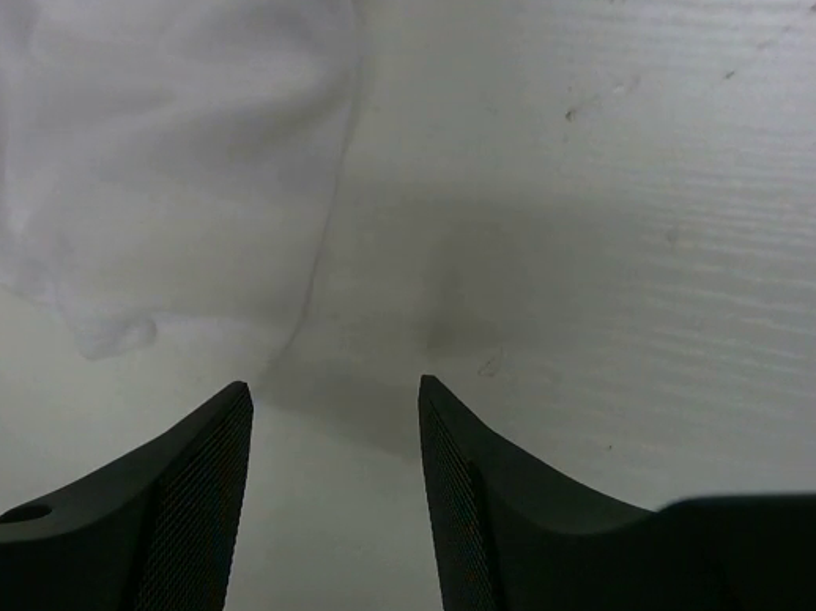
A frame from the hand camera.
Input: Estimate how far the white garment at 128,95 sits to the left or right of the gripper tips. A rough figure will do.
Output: 6 cm left.
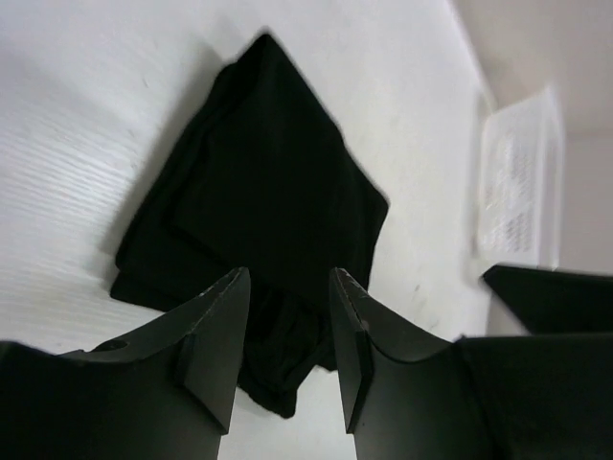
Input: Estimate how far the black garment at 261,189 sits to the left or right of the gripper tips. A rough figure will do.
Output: 2 cm left.
